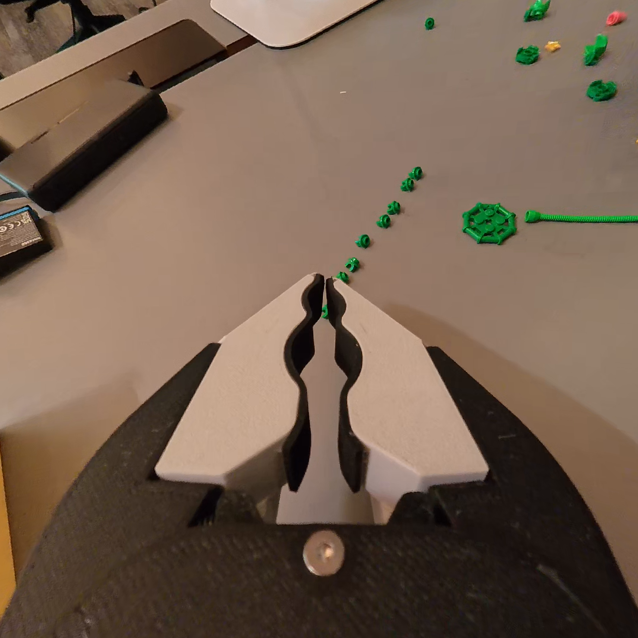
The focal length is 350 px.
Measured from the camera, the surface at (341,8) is 13.0 inches away.
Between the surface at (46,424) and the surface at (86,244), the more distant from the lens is the surface at (86,244).
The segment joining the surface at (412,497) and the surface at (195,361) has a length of 2.4 inches.
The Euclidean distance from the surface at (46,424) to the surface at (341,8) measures 16.4 inches.
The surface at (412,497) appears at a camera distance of 2.4 inches.
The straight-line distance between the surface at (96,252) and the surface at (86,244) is 0.5 inches.
